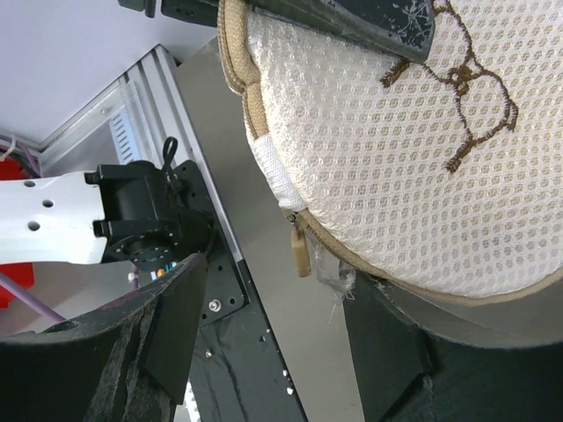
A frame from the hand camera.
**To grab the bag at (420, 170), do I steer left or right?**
Right, as far as I can tell.

